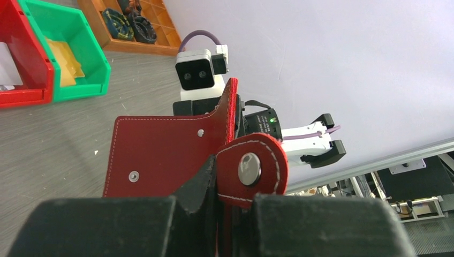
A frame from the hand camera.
Query: By how much should the gripper move forward to bring its tips level with the card holder @ (x=160, y=155)?
Result: 21 millimeters.
Query: The card holder @ (x=160, y=155) sideways from the fingers: how far?
Result: Left: 50 millimeters.
